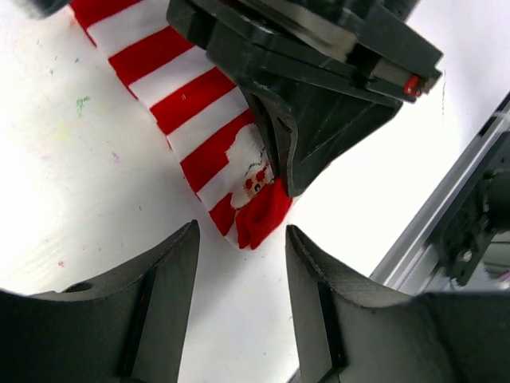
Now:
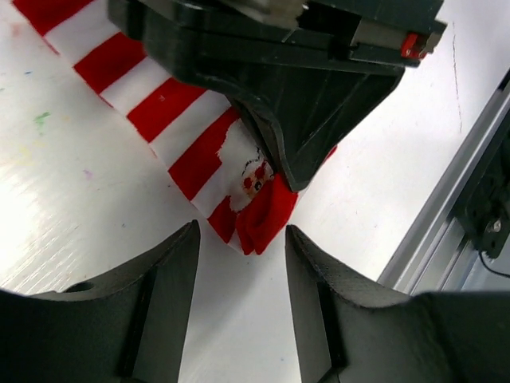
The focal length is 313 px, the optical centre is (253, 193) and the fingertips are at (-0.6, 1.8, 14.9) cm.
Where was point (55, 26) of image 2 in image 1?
[97, 21]
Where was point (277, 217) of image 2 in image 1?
[274, 217]
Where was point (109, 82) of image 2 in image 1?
[138, 77]
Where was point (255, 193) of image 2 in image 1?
[255, 194]
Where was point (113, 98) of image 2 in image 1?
[140, 91]
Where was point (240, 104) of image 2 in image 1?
[262, 111]
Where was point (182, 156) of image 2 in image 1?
[195, 151]
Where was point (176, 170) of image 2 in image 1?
[187, 163]
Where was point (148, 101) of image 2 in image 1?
[171, 98]
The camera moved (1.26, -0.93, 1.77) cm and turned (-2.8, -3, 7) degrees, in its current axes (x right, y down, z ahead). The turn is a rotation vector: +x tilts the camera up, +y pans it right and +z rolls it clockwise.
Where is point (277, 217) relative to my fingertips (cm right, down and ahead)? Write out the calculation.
Same point in image 1: (274, 217)
Lens distortion: small
Corrected for the turn = (274, 217) rotated by (2.8, 3, -7) degrees = (292, 198)
Shift in y = 198 - 217 = -19 px
Pixels from centre = 198 - 193 = 5 px
Depth = (focal length * move down - pixels from centre * move ahead) / shift = (313 * (-0.93) - 5 * 1.77) / (-19) = (-291.09 - 8.85) / (-19) = -299.94 / (-19) = 15.8 cm
Right of the camera = (x - centre x) * depth / focal length = (277 - 253) * 15.8 / 313 = 1.2 cm
Down from the camera = (y - centre y) * depth / focal length = (217 - 193) * 15.8 / 313 = 1.2 cm
Offset = (right, down, depth) - fingertips = (1.2, 1.2, 15.8) - (-0.6, 1.8, 14.9) = (1.8, -0.6, 0.9) cm
Between the fingers? maybe
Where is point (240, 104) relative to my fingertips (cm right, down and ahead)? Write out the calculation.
Same point in image 1: (262, 111)
Lens distortion: small
Corrected for the turn = (262, 111) rotated by (2.8, 3, -7) degrees = (267, 93)
Shift in x = 267 - 240 = 27 px
Pixels from centre = 267 - 253 = 14 px
Depth = (focal length * move right - pixels from centre * move ahead) / shift = (313 * 1.26 - 14 * 1.77) / 27 = (394.38 - 24.78) / 27 = 369.6 / 27 = 13.7 cm
Right of the camera = (x - centre x) * depth / focal length = (240 - 253) * 13.7 / 313 = -0.6 cm
Down from the camera = (y - centre y) * depth / focal length = (104 - 193) * 13.7 / 313 = -3.9 cm
Offset = (right, down, depth) - fingertips = (-0.6, -3.9, 13.7) - (-0.6, 1.8, 14.9) = (0.0, -5.7, -1.2) cm
Between the fingers? no
